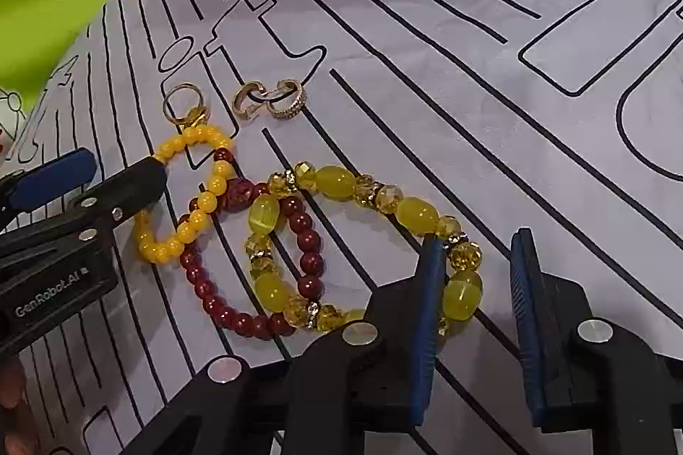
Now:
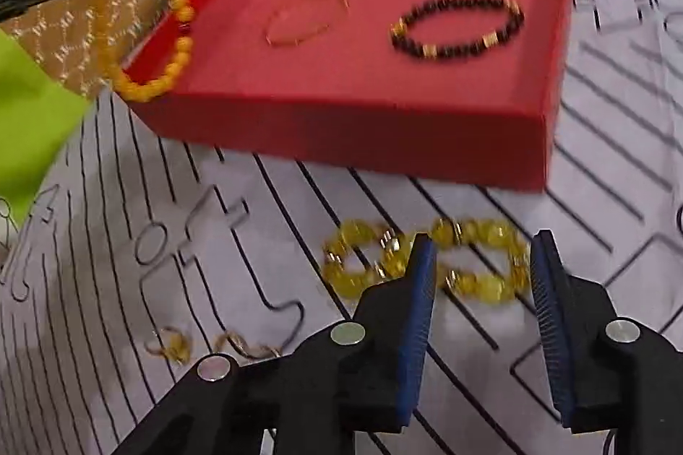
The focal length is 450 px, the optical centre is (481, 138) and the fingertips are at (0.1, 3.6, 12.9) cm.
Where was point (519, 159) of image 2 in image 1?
out of view
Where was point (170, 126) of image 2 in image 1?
out of view
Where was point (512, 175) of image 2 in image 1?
out of view
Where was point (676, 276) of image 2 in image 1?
out of view
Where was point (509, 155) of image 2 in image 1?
out of view
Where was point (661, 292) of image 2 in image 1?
[644, 2]
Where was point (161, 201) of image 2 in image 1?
[187, 22]
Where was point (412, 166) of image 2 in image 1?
out of view
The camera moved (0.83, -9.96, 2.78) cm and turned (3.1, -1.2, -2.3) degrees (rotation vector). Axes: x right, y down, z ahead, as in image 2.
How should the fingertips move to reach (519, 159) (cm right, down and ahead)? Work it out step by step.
Same point in image 1: out of view, so can't triangulate
Estimated depth ≈ 16.0 cm
Right of the camera = (x - centre x) × depth / focal length = (519 - 481) × 16.0 / 450 = 1.4 cm
Down from the camera = (y - centre y) × depth / focal length = (159 - 138) × 16.0 / 450 = 0.7 cm
From the fingertips = (right, down, depth) - fingertips = (1.4, 0.7, 16.0) - (0.1, 3.6, 12.9) = (1.3, -2.9, 3.1) cm
Between the fingers? no
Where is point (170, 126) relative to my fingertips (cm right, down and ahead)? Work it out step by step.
Same point in image 1: out of view, so can't triangulate
Estimated depth ≈ 21.1 cm
Right of the camera ≈ -17.7 cm
Down from the camera ≈ -0.7 cm
From the fingertips = (right, down, depth) - fingertips = (-17.7, -0.7, 21.1) - (0.1, 3.6, 12.9) = (-17.8, -4.3, 8.2) cm
Between the fingers? no
